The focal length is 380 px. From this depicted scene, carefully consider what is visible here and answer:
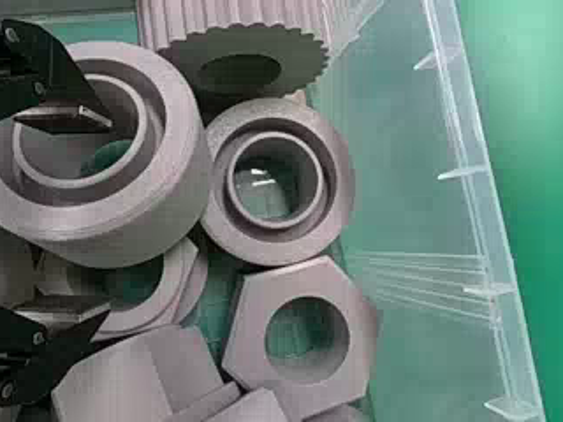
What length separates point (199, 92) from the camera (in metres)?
0.238

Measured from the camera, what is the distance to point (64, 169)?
0.191m

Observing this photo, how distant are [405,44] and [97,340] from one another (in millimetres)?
212

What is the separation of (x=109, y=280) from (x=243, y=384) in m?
0.111

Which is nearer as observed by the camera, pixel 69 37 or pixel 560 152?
pixel 69 37

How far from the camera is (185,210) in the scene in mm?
172

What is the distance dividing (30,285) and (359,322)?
0.187m

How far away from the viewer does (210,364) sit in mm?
207

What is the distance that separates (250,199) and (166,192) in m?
0.127

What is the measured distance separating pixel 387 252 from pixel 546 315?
0.707 ft

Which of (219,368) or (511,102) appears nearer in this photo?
(219,368)

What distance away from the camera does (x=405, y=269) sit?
0.200m

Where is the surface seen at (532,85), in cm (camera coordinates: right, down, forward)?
(23.4, -11.8, 35.9)

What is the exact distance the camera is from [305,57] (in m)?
0.208

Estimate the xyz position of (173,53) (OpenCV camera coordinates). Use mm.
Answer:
(-53, -77, 184)

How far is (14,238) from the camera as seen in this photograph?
19.4 cm

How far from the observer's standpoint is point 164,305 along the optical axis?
0.656ft

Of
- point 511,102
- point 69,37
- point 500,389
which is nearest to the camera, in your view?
point 500,389

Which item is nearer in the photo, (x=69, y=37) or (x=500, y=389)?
(x=500, y=389)

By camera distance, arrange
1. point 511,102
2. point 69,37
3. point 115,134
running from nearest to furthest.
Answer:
point 115,134 < point 69,37 < point 511,102

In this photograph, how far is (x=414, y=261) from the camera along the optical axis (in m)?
0.190

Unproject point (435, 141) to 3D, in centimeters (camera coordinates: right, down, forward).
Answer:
(6.5, -2.9, 16.2)

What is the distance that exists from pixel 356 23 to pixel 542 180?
0.820ft
